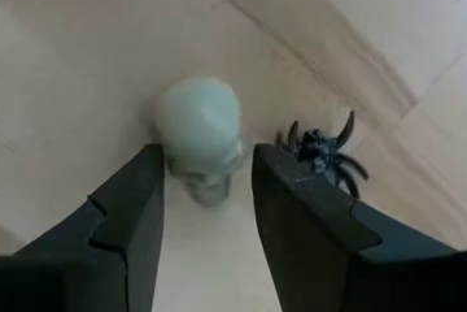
Which piece, right or left, would the pale skull at (201, 134) land in if the picture were sliced top to bottom at a point between the pale skull at (201, 134) and the black spider at (326, 152)?
a) left
b) right
=> a) left
If a card slides sideways across the lens and the black spider at (326, 152) is still visible after the pale skull at (201, 134) is hidden, which side did the card come from, left or right?
a) left
b) right
=> a) left
